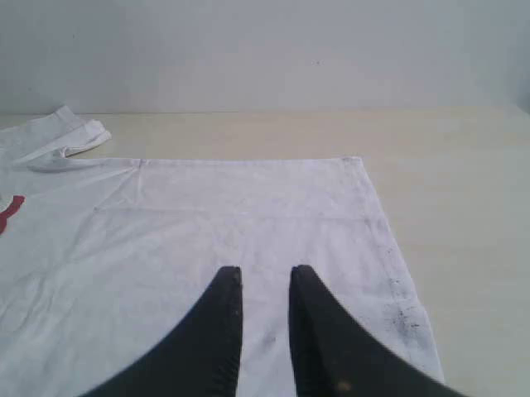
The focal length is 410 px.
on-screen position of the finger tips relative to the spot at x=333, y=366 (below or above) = Above
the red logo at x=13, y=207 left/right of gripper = Left
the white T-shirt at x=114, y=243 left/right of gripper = Left
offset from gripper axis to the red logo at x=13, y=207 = Left by 27.5 cm and down by 11.1 cm
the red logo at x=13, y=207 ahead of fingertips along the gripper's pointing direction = 32.1 cm
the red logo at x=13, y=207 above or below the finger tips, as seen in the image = Above
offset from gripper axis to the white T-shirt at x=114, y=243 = Left by 14.6 cm and down by 12.4 cm
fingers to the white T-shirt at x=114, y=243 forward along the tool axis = 26.0 cm
